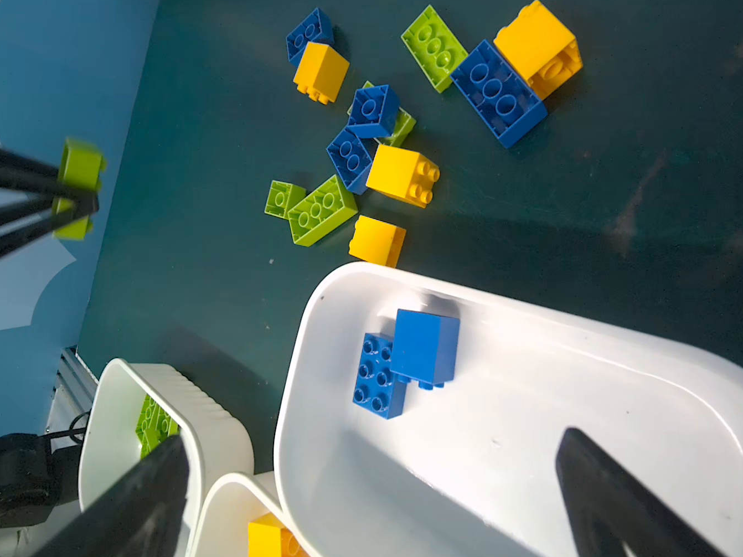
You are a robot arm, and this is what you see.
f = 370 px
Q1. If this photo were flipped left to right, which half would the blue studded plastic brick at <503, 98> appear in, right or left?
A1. Left

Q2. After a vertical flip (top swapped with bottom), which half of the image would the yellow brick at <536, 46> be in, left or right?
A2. Right

